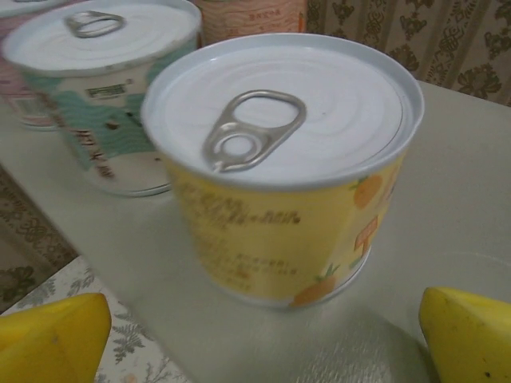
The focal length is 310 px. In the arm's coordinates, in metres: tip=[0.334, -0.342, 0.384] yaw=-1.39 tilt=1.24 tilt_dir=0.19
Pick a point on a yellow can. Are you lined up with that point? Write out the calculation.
Yellow can: pixel (283, 132)
Spot straight below the gripper: (264, 305)
Gap right in the picture ≈ 0.007 m
Gap up in the picture ≈ 0.021 m
Picture right, in the arm's axes = (cos(yaw), sin(yaw)) = (cos(-1.39), sin(-1.39)) = (0.180, -0.984)
Picture up, in the arm's axes = (-sin(yaw), cos(yaw)) = (0.984, 0.180)
Move = gap right × picture right + gap up × picture up = 0.007 × (0.180, -0.984) + 0.021 × (0.984, 0.180) = (0.022, -0.003) m
Target = tip + move = (0.334, -0.342) + (0.022, -0.003) = (0.356, -0.345) m
Length of the move = √(0.022² + (-0.003)²) = 0.022 m
Lined up (within 0.02 m)? 0.022 ≥ 0.02, so no
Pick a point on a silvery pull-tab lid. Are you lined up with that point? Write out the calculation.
Silvery pull-tab lid: pixel (236, 145)
Spot straight below the gripper: (264, 305)
Gap right in the picture ≈ -0.004 m
Gap up in the picture ≈ 0.017 m
Picture right, in the arm's axes = (cos(yaw), sin(yaw)) = (cos(-1.39), sin(-1.39)) = (0.180, -0.984)
Picture up, in the arm's axes = (-sin(yaw), cos(yaw)) = (0.984, 0.180)
Move = gap right × picture right + gap up × picture up = -0.004 × (0.180, -0.984) + 0.017 × (0.984, 0.180) = (0.016, 0.007) m
Target = tip + move = (0.334, -0.342) + (0.016, 0.007) = (0.350, -0.335) m
Length of the move = √(0.016² + 0.007²) = 0.017 m
Lined up (within 0.02 m)? 0.017 < 0.02, so yes
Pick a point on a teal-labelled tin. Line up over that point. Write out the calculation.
Teal-labelled tin: pixel (91, 56)
Spot straight below the gripper: (264, 305)
Gap right in the picture ≈ -0.057 m
Gap up in the picture ≈ 0.069 m
Picture right, in the arm's axes = (cos(yaw), sin(yaw)) = (cos(-1.39), sin(-1.39)) = (0.180, -0.984)
Picture up, in the arm's axes = (-sin(yaw), cos(yaw)) = (0.984, 0.180)
Move = gap right × picture right + gap up × picture up = -0.057 × (0.180, -0.984) + 0.069 × (0.984, 0.180) = (0.058, 0.069) m
Target = tip + move = (0.334, -0.342) + (0.058, 0.069) = (0.392, -0.273) m
Length of the move = √(0.058² + 0.069²) = 0.090 m
Already lined up (within 0.02 m)? 0.090 ≥ 0.02, so no
